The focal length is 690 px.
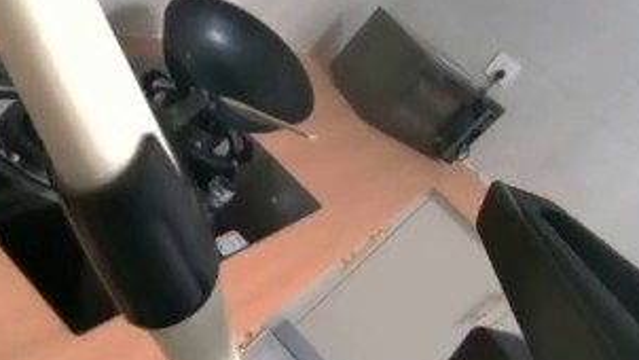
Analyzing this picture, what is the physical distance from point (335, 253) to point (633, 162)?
4.299ft

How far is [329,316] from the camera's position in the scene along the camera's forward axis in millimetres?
1818

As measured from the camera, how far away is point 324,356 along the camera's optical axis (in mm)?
1822

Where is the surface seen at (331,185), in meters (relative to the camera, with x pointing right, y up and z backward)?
(0.015, -0.012, -1.367)

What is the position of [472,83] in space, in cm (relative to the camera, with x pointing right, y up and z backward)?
(41.6, 26.7, -209.9)

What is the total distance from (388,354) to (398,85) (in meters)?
0.69

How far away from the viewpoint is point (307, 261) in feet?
3.41

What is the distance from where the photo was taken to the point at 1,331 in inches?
21.26

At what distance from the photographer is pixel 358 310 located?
5.815 ft

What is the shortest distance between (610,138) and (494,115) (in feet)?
1.07

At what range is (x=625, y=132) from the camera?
212.7 centimetres

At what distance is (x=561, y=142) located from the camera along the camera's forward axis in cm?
217.3

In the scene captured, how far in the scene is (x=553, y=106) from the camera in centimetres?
216.7

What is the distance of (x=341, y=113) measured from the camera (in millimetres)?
1850

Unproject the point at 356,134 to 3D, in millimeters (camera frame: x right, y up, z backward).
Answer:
(81, 110, -1780)

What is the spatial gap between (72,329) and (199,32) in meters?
0.59
